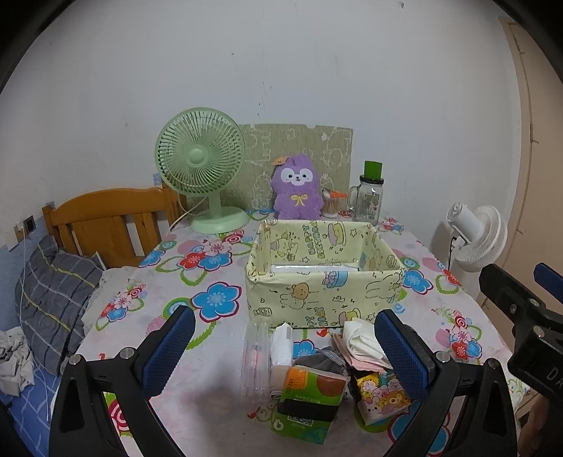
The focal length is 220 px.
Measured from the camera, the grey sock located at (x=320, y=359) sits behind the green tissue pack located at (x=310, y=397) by 0.05m.
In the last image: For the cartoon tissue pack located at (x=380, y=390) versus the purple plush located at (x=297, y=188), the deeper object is the purple plush.
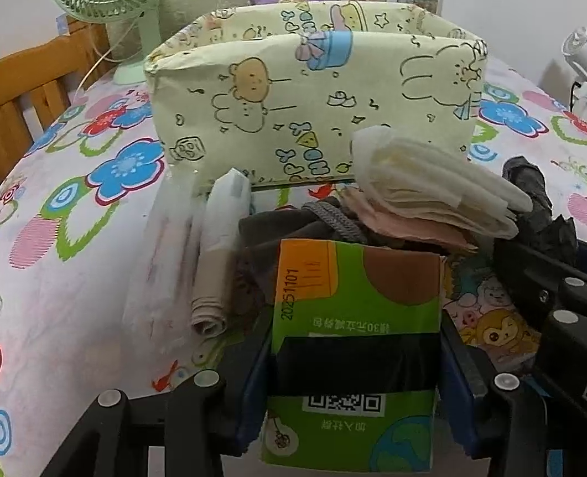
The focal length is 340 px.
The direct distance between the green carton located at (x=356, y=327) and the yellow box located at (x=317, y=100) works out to 0.13m.
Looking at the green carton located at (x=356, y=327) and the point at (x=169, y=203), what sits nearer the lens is the green carton located at (x=356, y=327).
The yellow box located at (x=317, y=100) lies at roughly 0.17m from the camera.
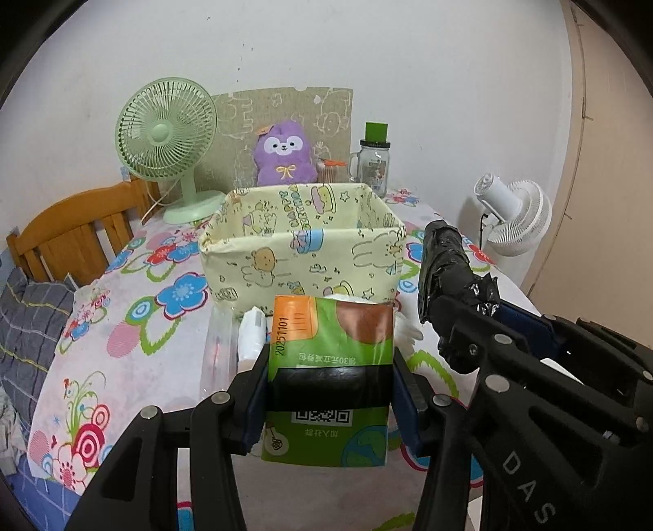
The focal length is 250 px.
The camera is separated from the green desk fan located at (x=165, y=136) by 0.32m.
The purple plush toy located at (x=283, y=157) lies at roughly 0.51m from the camera.
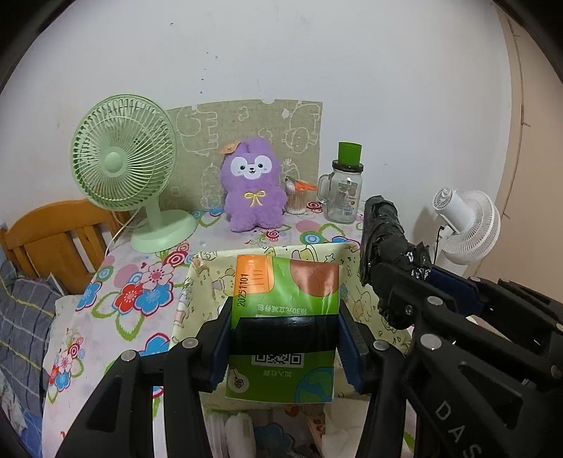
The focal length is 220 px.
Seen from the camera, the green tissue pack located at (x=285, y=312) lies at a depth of 0.10m.
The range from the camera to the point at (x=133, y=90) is 0.33m.
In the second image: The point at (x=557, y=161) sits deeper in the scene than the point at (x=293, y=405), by 0.13m.
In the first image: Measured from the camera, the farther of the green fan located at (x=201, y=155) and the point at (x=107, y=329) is the green fan located at (x=201, y=155).
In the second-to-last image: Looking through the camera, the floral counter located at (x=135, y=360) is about 0.21m away.
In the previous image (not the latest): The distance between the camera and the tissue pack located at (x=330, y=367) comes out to 0.10m.
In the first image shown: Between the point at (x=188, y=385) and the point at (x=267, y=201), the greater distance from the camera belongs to the point at (x=267, y=201).
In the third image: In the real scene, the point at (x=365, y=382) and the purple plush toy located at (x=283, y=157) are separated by 0.54m, point to point.
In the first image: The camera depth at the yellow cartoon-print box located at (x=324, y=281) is 0.24m.
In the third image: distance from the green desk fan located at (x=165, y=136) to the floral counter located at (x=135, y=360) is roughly 0.38m
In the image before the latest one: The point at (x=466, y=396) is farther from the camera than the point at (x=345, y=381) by 0.10m.
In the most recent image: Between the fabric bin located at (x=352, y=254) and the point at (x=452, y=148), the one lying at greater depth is the point at (x=452, y=148).
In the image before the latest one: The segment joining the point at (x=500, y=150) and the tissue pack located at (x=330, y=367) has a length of 1.02m.
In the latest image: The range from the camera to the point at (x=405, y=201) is 0.68m.
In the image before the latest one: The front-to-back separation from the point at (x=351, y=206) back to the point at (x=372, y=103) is 0.20m.
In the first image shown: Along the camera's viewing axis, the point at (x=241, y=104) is 0.56m out.
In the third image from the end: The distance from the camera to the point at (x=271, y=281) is 0.13m.
